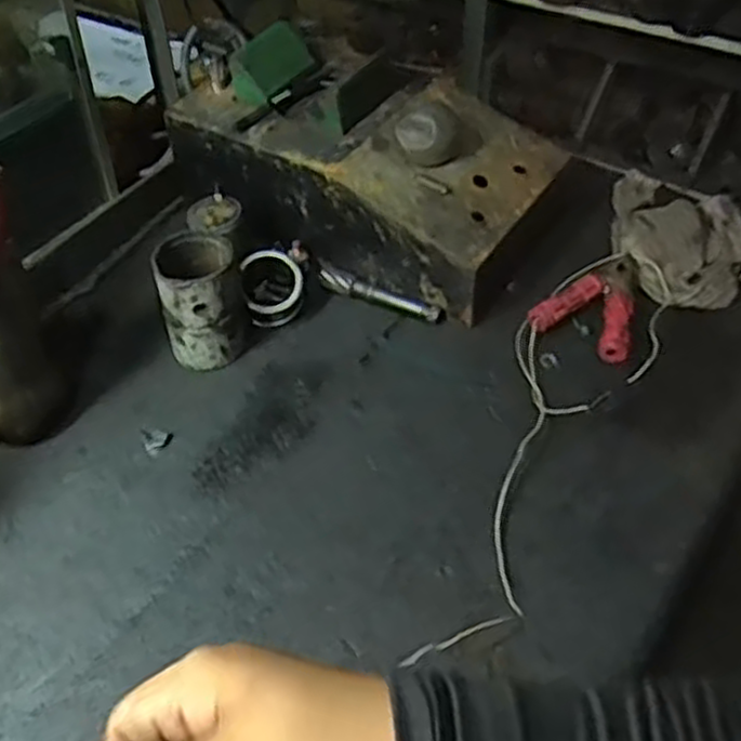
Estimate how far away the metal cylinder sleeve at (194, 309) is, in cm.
72.9
